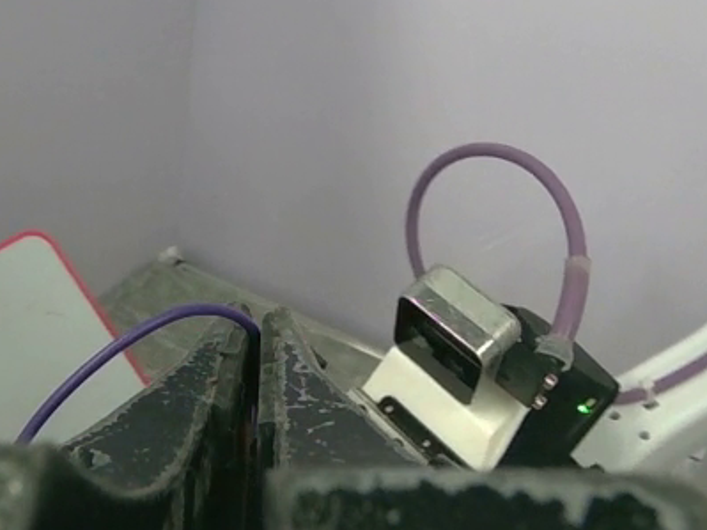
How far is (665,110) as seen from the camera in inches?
32.67

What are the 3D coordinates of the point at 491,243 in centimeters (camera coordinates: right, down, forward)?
(17.2, -2.8, 98.3)

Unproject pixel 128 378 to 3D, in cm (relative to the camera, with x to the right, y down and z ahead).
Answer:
(-22.9, 11.5, 76.8)

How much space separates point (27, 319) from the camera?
71.7 centimetres

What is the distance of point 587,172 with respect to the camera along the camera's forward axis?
893mm

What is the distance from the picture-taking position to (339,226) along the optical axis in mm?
1059

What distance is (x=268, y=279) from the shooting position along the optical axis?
3.781 ft

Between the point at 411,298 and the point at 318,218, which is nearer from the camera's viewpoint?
the point at 411,298

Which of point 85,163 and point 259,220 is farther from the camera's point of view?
point 259,220

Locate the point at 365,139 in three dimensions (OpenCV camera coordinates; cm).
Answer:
(1.5, -16.2, 98.1)

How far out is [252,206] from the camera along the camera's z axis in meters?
1.10

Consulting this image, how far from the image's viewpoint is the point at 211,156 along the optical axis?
1.09 m

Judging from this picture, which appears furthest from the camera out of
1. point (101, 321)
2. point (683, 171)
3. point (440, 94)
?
point (440, 94)

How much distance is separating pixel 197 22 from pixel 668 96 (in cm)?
58.5

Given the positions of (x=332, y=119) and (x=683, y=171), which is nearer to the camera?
(x=683, y=171)

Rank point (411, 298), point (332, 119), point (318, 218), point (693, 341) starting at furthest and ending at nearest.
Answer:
point (318, 218)
point (332, 119)
point (693, 341)
point (411, 298)

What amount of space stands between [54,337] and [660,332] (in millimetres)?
694

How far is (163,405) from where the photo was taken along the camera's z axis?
92mm

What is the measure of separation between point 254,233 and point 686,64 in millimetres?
605

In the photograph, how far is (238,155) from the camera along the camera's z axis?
1069 millimetres

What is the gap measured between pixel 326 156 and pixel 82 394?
17.80 inches

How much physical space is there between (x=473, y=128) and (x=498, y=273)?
0.640 ft

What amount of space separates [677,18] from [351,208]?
449mm
